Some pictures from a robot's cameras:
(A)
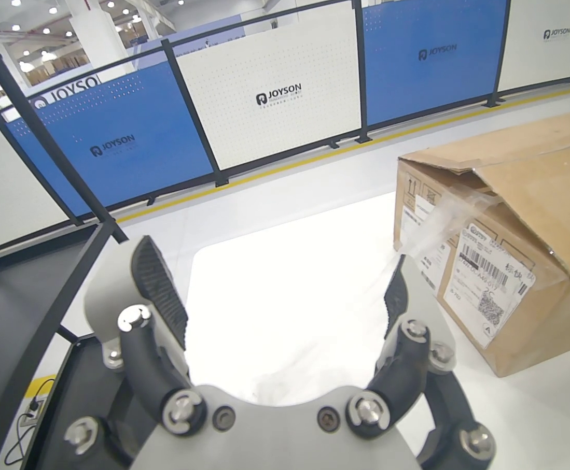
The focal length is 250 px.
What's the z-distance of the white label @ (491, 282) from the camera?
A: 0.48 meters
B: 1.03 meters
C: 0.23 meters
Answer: C
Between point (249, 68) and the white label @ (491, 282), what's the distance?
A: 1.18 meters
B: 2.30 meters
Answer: B
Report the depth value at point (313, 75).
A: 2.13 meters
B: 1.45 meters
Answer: A
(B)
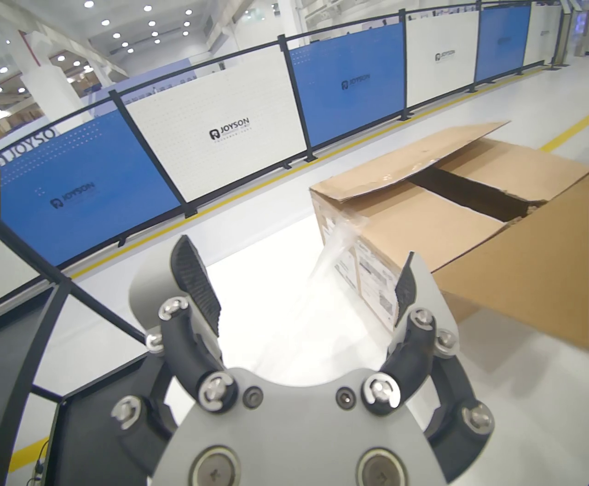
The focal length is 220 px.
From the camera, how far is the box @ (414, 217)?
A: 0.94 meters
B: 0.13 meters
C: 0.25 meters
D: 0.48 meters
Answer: C
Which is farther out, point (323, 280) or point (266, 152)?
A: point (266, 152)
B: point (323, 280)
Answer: A
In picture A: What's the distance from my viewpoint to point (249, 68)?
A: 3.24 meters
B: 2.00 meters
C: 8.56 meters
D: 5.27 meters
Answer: B
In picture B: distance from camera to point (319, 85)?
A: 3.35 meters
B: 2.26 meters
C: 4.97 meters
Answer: B
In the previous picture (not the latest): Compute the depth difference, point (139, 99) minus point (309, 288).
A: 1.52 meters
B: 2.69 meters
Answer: A
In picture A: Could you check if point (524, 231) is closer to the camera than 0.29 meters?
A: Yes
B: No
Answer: A
